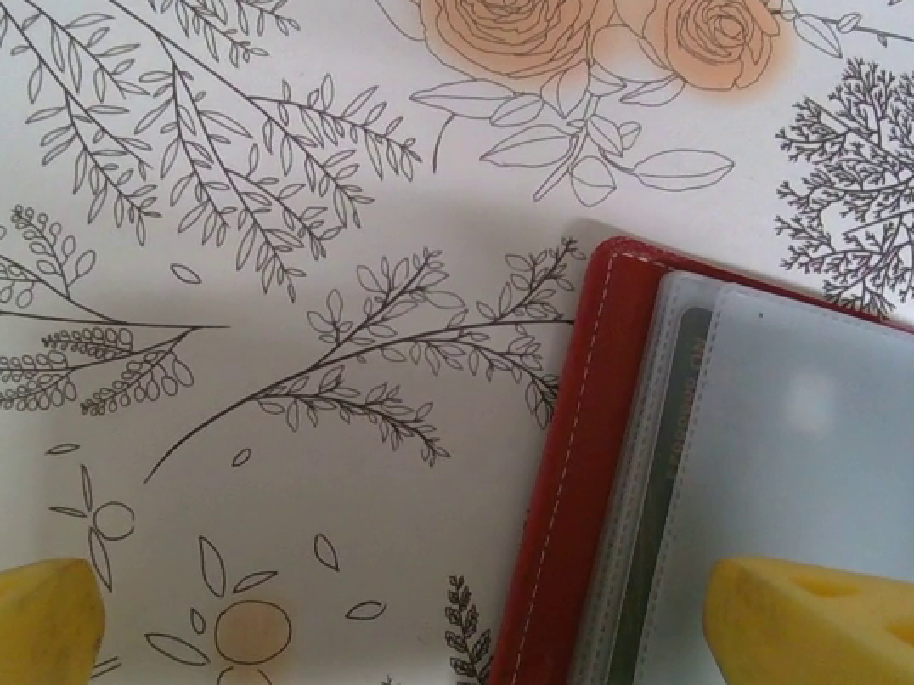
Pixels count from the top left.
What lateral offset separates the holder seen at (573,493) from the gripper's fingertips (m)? right 0.026 metres
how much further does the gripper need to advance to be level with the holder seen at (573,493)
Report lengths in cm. 2.3 centimetres
